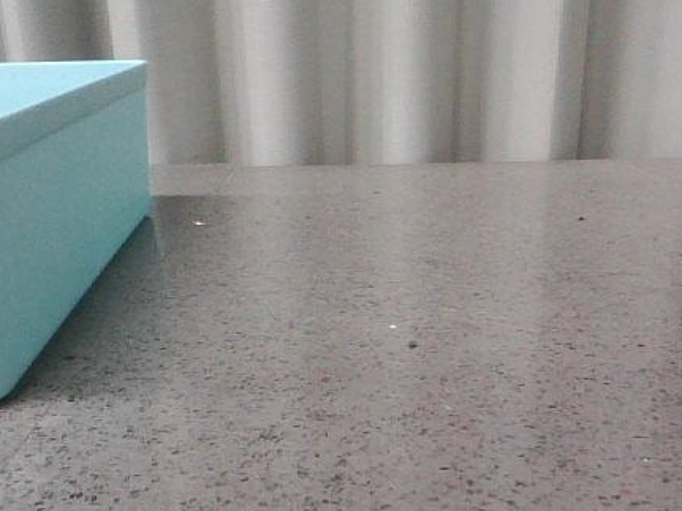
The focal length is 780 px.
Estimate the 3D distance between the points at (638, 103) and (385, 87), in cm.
24.4
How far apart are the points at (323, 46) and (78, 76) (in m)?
0.28
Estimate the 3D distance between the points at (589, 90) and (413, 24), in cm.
21.0
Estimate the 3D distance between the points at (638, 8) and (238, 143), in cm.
39.8
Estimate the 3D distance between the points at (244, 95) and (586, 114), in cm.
34.2
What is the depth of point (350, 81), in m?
0.78
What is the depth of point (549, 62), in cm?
69.0
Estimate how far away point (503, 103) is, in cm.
73.2
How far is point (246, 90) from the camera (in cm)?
72.4
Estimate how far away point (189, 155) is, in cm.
75.2
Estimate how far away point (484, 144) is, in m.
0.77
